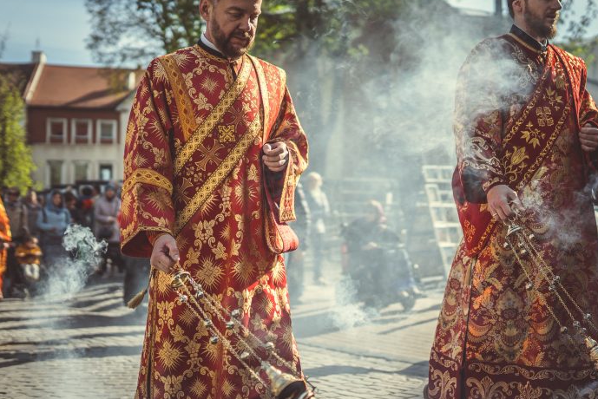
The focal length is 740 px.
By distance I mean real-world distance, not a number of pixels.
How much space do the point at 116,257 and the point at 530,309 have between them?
10.9m

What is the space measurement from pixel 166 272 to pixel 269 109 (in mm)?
845

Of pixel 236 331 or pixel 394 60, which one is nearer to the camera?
pixel 236 331

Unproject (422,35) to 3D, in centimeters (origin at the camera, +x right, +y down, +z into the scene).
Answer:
(269, -357, 1615)

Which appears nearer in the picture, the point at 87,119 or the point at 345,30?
the point at 345,30

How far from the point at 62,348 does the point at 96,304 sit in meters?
3.57

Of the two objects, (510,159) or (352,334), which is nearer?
(510,159)

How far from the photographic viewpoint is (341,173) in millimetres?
19011

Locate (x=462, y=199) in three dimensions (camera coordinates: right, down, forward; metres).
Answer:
(0.77, 0.00, 3.48)

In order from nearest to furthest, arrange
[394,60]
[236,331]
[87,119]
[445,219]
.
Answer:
[236,331]
[445,219]
[394,60]
[87,119]

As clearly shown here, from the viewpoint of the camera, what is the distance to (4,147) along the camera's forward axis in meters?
33.7

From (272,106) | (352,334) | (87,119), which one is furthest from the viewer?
(87,119)

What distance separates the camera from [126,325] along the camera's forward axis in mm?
8801

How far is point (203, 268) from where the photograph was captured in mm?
2873

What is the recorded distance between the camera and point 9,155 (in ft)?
111

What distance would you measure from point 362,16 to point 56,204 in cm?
816

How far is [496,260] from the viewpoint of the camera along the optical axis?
3331mm

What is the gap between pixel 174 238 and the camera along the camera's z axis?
9.10ft

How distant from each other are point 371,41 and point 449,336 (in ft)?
51.2

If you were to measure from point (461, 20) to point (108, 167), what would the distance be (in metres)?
43.2

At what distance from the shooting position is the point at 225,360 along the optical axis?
9.22ft

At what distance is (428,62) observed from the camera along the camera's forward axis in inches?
563

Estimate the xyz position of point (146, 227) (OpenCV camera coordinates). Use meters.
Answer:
(-0.56, 0.10, 2.75)
